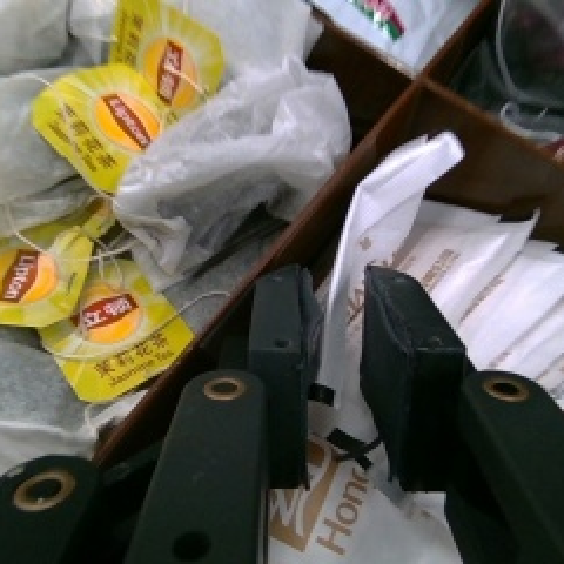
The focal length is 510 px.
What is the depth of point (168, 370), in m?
0.081
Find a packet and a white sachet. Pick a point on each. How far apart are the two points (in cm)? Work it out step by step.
Packet: at (113, 346), depth: about 10.9 cm
White sachet: at (339, 522), depth: about 10.3 cm
Difference across the image: about 5.9 cm
Depth difference = 10.9 - 10.3 = 0.6 cm
Straight-line distance = sqrt(difference across the image^2 + depth difference^2) = sqrt(5.9^2 + 0.6^2) = 5.9 cm
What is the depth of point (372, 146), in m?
0.102
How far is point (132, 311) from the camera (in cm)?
11.5
